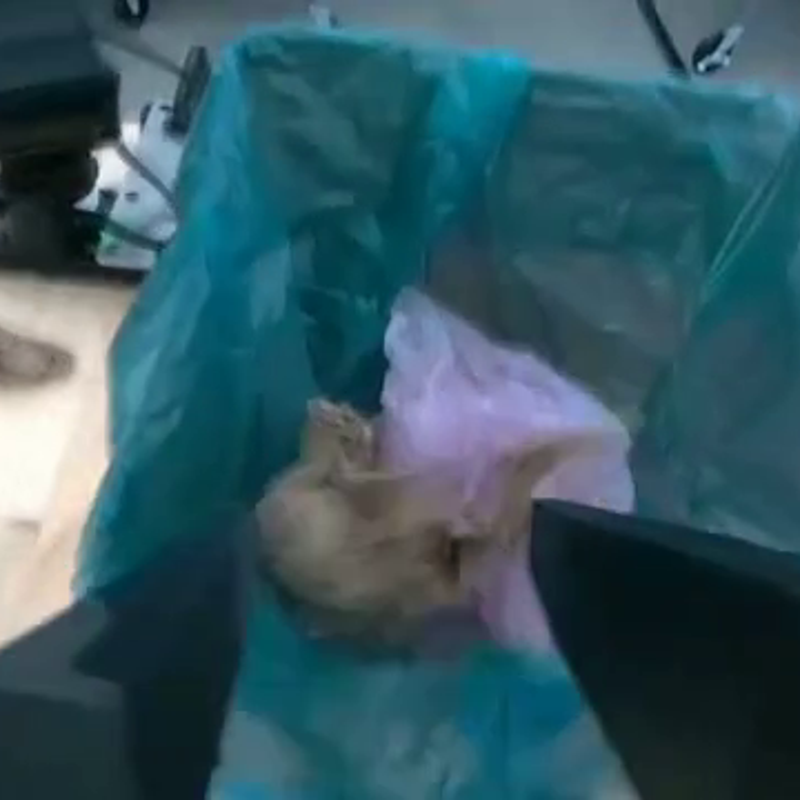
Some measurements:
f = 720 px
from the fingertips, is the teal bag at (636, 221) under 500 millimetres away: yes
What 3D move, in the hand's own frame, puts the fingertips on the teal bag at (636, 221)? 100 millimetres right, 28 millimetres up, 161 millimetres forward
